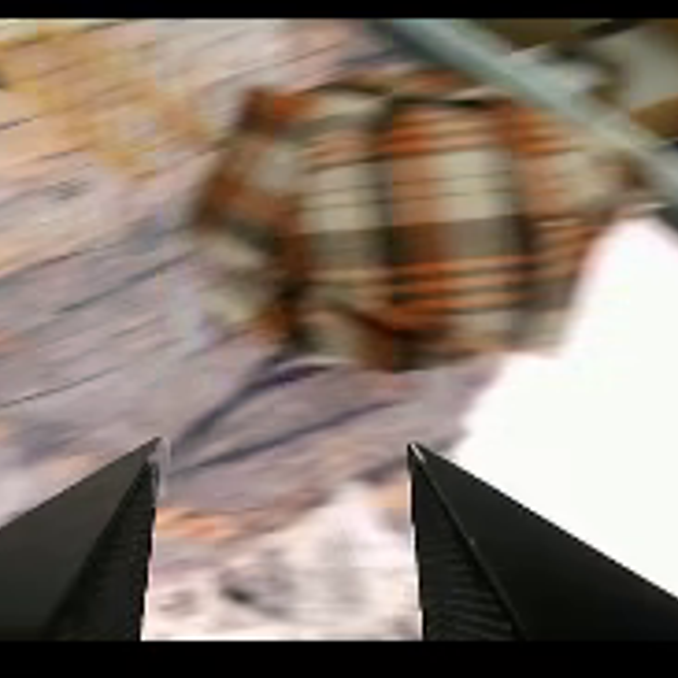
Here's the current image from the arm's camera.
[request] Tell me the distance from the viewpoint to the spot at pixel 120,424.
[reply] 25.5 inches
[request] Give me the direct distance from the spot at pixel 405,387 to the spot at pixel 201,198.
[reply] 11.0 inches
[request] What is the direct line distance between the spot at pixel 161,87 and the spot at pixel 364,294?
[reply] 16.8 inches
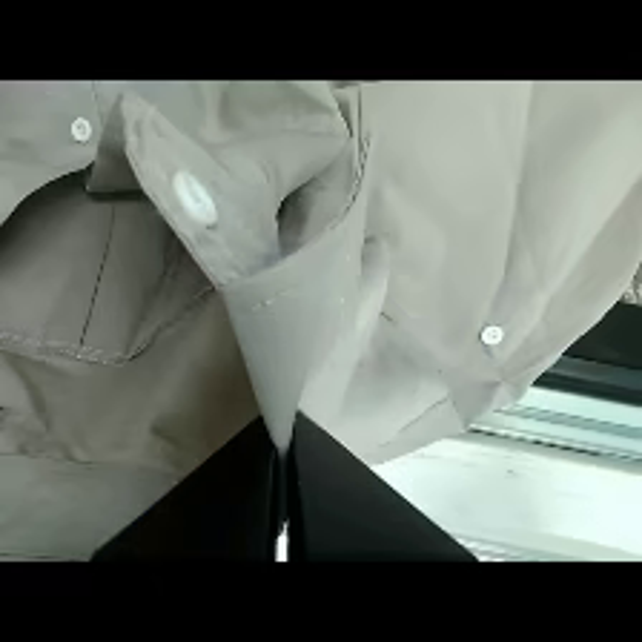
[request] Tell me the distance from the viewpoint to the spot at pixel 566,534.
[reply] 17.7 inches
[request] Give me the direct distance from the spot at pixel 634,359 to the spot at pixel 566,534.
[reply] 5.1 inches
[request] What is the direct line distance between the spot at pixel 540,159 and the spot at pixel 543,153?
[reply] 0.1 inches
